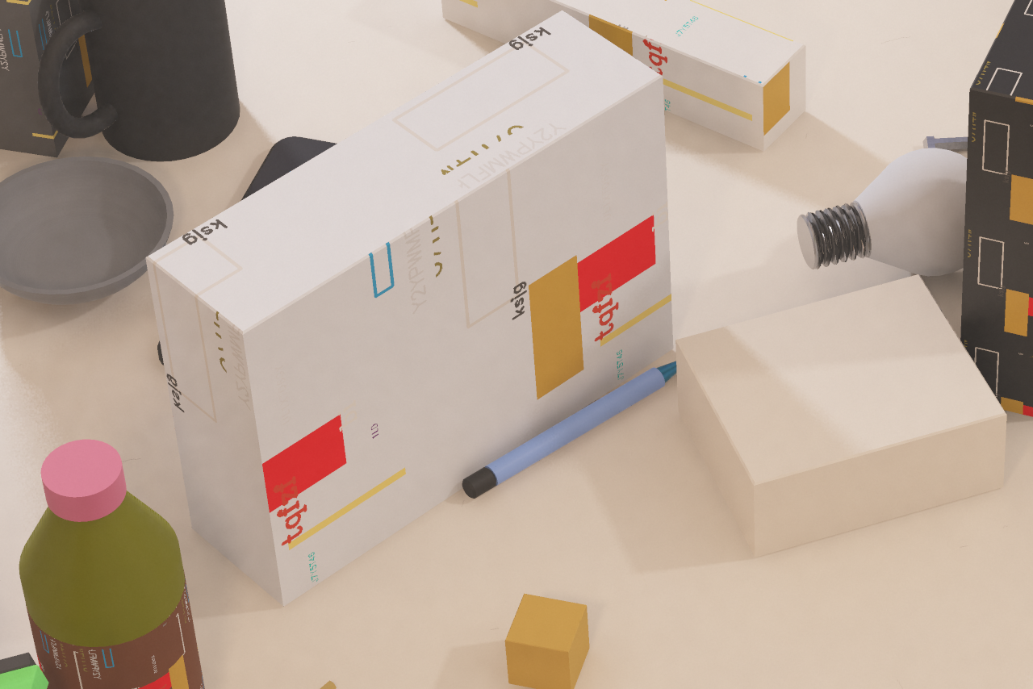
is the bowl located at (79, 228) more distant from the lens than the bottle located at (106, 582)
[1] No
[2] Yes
2
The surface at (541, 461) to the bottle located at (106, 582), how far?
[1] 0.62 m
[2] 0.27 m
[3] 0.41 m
2
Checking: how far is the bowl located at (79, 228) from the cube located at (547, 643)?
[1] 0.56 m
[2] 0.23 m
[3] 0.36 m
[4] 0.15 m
3
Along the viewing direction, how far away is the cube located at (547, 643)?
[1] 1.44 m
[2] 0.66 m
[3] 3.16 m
1
